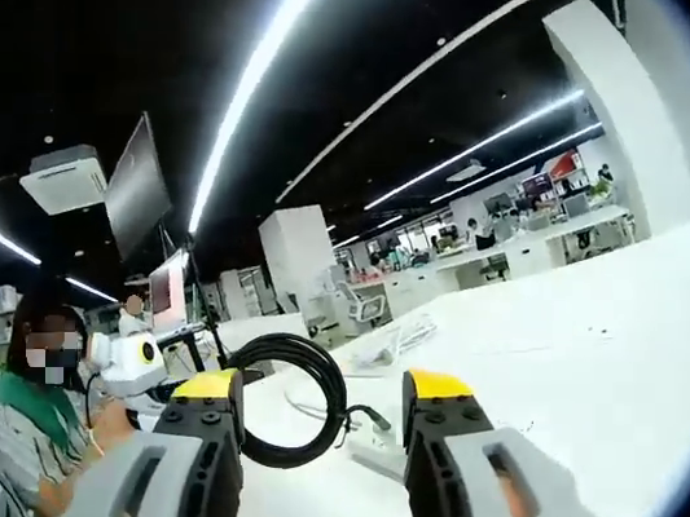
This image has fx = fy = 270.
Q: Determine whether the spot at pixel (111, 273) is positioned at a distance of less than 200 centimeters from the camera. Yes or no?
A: No
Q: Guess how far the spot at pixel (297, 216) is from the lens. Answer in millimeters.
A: The distance between the lens and the spot at pixel (297, 216) is 5069 millimeters.
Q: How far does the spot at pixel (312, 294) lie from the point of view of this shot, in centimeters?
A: The camera is separated from the spot at pixel (312, 294) by 472.1 centimeters.
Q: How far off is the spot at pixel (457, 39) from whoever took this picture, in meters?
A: From the viewpoint of this photo, the spot at pixel (457, 39) is 1.751 meters away.
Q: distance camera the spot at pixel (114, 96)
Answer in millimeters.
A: Measured from the camera, the spot at pixel (114, 96) is 1475 millimeters away.
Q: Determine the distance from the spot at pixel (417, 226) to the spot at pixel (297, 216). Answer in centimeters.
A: A string stretched from the spot at pixel (417, 226) to the spot at pixel (297, 216) would measure 233.9 centimeters.
